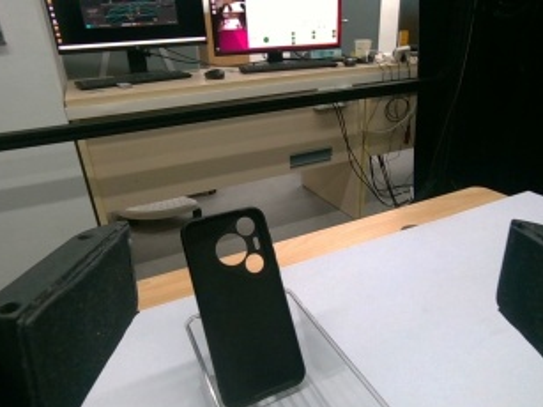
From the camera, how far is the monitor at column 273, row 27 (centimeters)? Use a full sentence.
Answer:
The monitor at column 273, row 27 appears at a camera distance of 174.2cm.
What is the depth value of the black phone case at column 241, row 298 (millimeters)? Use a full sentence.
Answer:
From the viewpoint of this photo, the black phone case at column 241, row 298 is 341mm away.
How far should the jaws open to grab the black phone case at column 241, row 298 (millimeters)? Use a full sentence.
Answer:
The physical width of the black phone case at column 241, row 298 comes out to 76mm.
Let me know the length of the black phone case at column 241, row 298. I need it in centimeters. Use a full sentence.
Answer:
The longest visible dimension of the black phone case at column 241, row 298 is 16.5cm.
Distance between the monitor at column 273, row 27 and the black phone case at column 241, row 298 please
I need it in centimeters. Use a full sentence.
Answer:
Measured in 3D, the distance from the monitor at column 273, row 27 to the black phone case at column 241, row 298 is 167.4cm.
